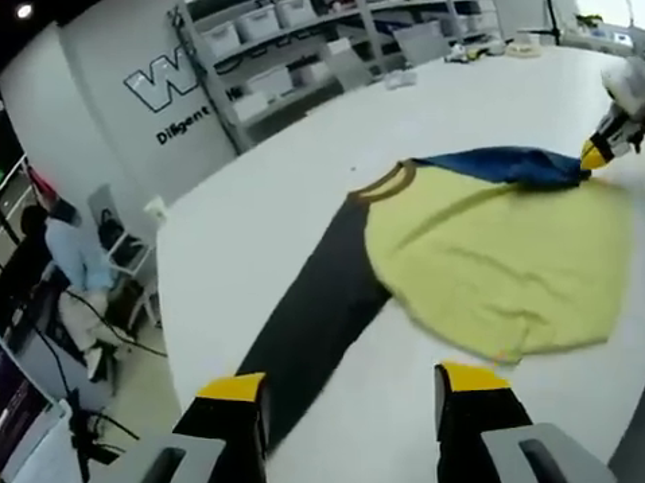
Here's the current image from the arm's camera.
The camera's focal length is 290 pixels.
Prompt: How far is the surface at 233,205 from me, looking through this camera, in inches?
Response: Around 26.8 in.

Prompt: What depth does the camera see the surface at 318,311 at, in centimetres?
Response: Around 33.6 cm.

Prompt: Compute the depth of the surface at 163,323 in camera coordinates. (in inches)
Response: Around 17.6 in.

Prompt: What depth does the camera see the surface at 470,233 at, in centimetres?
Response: Around 32.6 cm.

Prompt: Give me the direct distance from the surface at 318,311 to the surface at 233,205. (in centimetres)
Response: Around 44.1 cm.

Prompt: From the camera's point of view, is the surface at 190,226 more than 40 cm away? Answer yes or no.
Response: Yes.

